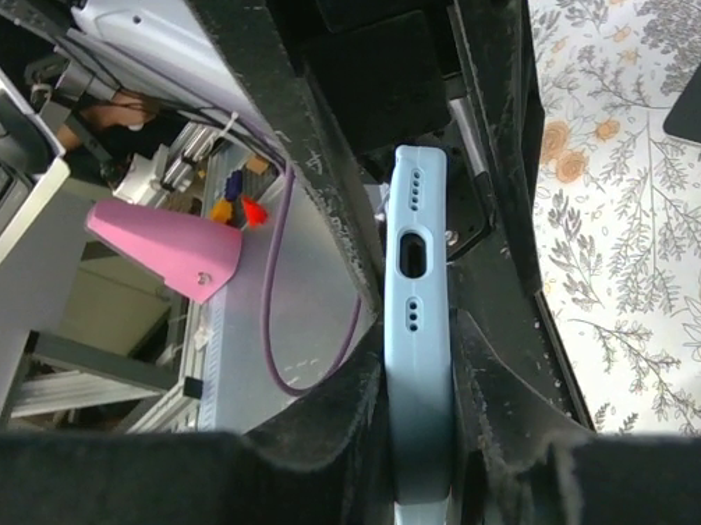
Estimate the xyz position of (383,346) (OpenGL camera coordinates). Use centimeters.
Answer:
(0.6, -1.5, -11.0)

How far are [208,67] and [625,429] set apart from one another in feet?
1.30

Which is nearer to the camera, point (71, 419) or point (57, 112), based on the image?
point (57, 112)

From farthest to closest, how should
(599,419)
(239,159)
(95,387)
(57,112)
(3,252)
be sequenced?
1. (95,387)
2. (239,159)
3. (3,252)
4. (57,112)
5. (599,419)

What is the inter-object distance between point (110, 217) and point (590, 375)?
27.30 inches

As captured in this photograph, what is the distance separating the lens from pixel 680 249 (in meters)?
0.35

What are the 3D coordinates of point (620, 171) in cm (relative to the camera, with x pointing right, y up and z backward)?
(19.7, 6.6, -41.5)

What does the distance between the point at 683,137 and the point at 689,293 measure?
11.0 cm

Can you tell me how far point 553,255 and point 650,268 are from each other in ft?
0.27

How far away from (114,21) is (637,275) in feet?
1.35

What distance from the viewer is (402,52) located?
16.6 centimetres

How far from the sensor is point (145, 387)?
93.78 inches

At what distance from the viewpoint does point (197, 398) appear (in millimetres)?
838

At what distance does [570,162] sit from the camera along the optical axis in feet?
1.50

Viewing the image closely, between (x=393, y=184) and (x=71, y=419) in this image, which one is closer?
(x=393, y=184)

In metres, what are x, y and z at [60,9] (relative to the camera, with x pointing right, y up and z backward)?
(-0.211, 0.187, -0.466)

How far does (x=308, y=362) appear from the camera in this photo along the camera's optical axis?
2.158 feet

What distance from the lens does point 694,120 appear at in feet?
1.22

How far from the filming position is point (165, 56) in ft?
1.59

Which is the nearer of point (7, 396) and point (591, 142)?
point (591, 142)

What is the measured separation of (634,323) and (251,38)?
305 millimetres

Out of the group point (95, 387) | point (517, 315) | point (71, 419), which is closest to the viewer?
point (517, 315)

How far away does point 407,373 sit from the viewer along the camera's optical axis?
10.2 centimetres
